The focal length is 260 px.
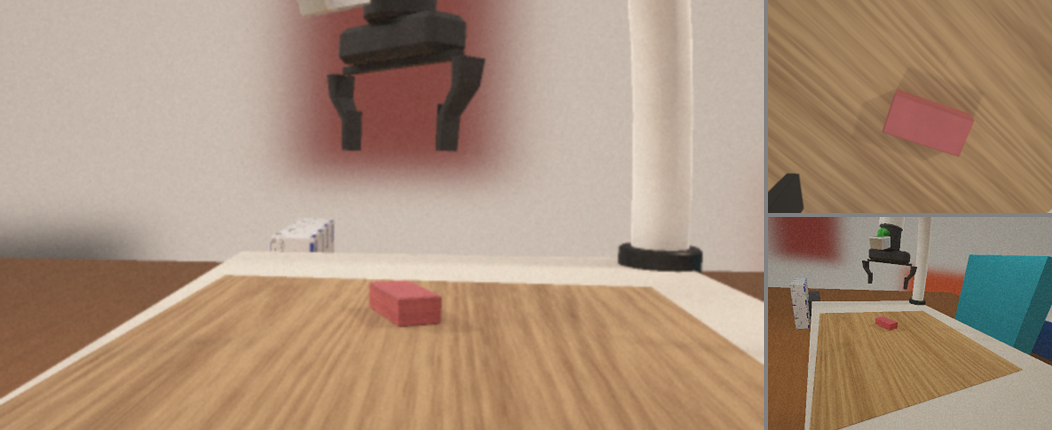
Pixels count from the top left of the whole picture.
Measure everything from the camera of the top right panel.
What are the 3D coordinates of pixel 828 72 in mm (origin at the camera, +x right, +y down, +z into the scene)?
(-68, -28, 220)

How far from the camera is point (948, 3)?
203 millimetres

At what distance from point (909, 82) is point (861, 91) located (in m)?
0.042

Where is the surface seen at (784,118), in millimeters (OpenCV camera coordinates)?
(-110, 11, 232)

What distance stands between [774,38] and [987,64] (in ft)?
0.575

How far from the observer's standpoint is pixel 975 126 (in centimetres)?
22.9

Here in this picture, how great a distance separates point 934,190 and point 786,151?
14.1 centimetres

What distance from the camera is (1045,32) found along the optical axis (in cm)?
20.6

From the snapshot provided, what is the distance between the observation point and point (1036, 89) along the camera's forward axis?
0.717ft

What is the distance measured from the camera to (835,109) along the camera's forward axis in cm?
22.9

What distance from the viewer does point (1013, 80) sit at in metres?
0.217

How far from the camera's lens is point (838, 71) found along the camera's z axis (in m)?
0.220

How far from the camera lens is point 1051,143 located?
9.08 inches

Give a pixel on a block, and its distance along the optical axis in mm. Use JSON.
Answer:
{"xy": [927, 122], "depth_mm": 207}
